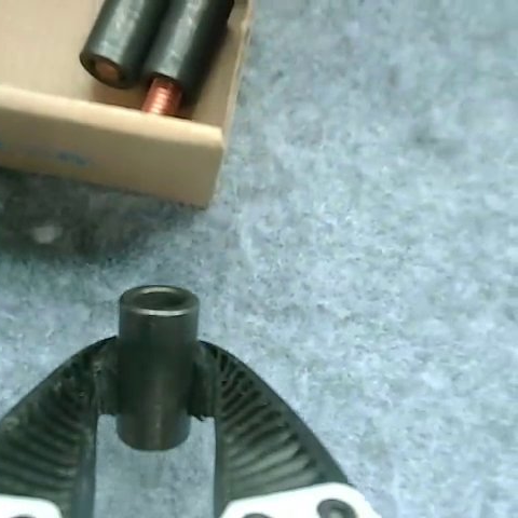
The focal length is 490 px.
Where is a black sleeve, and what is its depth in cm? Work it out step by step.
Location: (155, 372)
Opposite edges: (151, 450), (161, 286)
Apparent span = sqrt((161 - 151)^2 + (450 - 286)^2) = 164 px
True span ≈ 3.8 cm
Distance = focal length * true span / apparent span = 490 * 3.8 / 164 = 11.4 cm
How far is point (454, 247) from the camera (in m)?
0.149
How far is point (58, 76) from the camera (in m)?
0.154
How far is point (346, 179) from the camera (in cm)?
15.1
